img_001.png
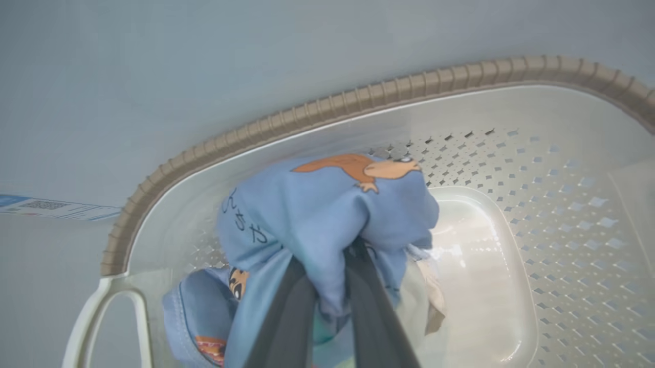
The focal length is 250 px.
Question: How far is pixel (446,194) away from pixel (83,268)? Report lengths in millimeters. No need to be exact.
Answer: 318 millimetres

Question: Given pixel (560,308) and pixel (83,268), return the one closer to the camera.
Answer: pixel (83,268)

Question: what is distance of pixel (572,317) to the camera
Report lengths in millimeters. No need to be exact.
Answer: 217 millimetres

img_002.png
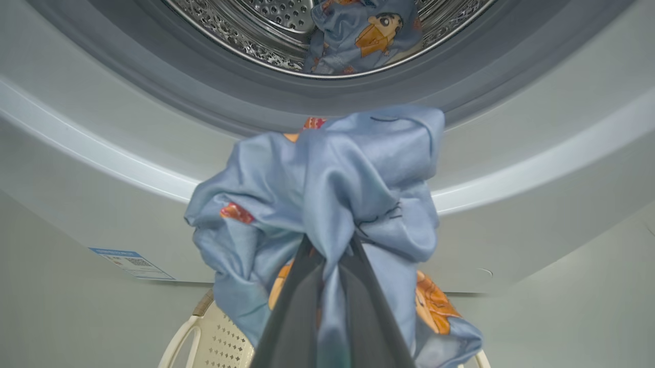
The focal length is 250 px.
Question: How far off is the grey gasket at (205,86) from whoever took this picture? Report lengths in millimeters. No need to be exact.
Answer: 177 millimetres

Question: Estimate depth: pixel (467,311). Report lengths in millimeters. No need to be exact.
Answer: 433 millimetres

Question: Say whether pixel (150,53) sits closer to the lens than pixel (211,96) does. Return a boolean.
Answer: true

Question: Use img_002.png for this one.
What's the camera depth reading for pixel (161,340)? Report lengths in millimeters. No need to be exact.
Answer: 347 millimetres

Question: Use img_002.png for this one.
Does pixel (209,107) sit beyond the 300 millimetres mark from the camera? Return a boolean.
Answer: false

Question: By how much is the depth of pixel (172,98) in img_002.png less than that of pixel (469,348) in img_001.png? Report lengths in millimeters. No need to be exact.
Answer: 53 millimetres

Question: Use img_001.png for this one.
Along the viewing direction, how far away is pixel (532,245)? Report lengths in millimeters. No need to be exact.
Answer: 227 millimetres

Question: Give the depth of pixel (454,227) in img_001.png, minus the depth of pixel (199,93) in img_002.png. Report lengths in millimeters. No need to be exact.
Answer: 61 millimetres

